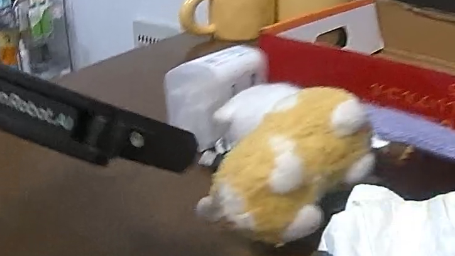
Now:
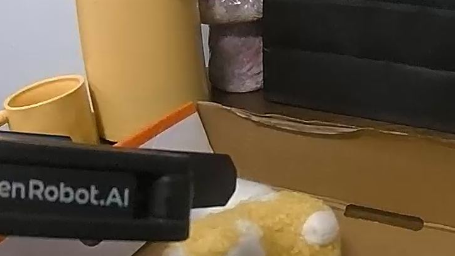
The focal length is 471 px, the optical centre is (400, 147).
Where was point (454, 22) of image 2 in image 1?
out of view
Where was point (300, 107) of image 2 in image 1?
hidden
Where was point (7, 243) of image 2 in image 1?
[282, 34]
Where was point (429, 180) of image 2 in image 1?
out of view
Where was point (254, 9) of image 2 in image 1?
out of view
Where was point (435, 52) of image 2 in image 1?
out of view
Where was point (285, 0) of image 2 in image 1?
out of view
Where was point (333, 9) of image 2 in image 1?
out of view
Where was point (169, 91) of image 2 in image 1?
out of view
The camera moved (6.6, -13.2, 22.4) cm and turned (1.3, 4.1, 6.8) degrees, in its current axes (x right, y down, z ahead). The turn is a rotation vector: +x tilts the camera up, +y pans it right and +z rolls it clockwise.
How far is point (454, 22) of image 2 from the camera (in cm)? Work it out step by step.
In image 1: out of view, so can't triangulate
Estimated depth ≈ 43.8 cm
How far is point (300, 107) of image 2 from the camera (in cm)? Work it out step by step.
In image 1: hidden, so can't triangulate
Estimated depth ≈ 53.8 cm
